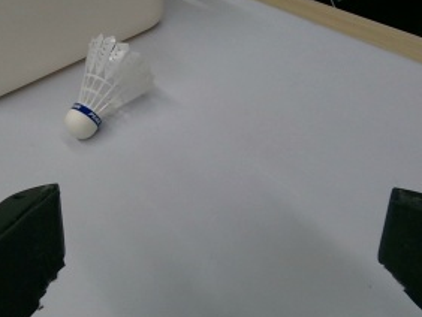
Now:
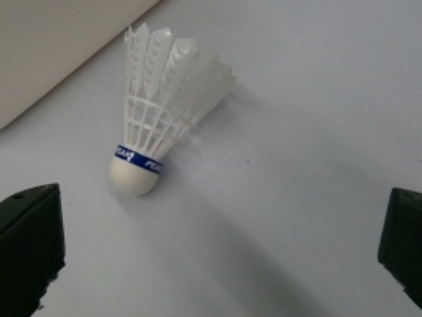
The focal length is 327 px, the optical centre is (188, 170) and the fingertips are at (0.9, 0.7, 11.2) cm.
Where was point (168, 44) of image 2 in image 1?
[112, 44]
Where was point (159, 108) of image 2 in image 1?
[103, 81]
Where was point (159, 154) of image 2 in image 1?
[99, 112]
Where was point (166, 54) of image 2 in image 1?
[111, 50]
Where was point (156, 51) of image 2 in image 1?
[105, 47]
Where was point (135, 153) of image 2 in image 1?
[84, 106]
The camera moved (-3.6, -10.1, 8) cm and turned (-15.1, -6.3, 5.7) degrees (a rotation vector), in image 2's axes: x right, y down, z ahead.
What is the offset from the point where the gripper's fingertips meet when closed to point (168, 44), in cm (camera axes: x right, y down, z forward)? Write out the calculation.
In image 1: (112, 44)
Lens distortion: small
With the camera's turn undone = (112, 44) rotated by (15.1, 6.3, -5.7) degrees = (123, -56)
Shift in y = -56 - 44 = -100 px
Pixels from centre = -56 - 170 = -226 px
Depth = (focal length * move down - pixels from centre * move ahead) / shift = (327 * (-10.1) - (-226) * 8) / (-100) = (-3302.7 - (-1808)) / (-100) = -1494.7 / (-100) = 14.9 cm
Right of the camera = (x - centre x) * depth / focal length = (168 - 188) * 14.9 / 327 = -0.9 cm
Down from the camera = (y - centre y) * depth / focal length = (44 - 170) * 14.9 / 327 = -5.7 cm
From the fingertips = (right, down, depth) - fingertips = (-0.9, -5.7, 14.9) - (0.9, 0.7, 11.2) = (-1.8, -6.4, 3.7) cm
Would the fingertips close on that exact spot? no
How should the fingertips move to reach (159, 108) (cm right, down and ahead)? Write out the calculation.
In image 1: (103, 81)
Lens distortion: small
With the camera's turn undone = (103, 81) rotated by (15.1, 6.3, -5.7) degrees = (120, -9)
Shift in y = -9 - 108 = -117 px
Pixels from centre = -9 - 170 = -179 px
Depth = (focal length * move down - pixels from centre * move ahead) / shift = (327 * (-10.1) - (-179) * 8) / (-117) = (-3302.7 - (-1432)) / (-117) = -1870.7 / (-117) = 16.0 cm
Right of the camera = (x - centre x) * depth / focal length = (159 - 188) * 16.0 / 327 = -1.4 cm
Down from the camera = (y - centre y) * depth / focal length = (108 - 170) * 16.0 / 327 = -3.0 cm
From the fingertips = (right, down, depth) - fingertips = (-1.4, -3.0, 16.0) - (0.9, 0.7, 11.2) = (-2.3, -3.7, 4.8) cm
Would the fingertips close on that exact spot? no
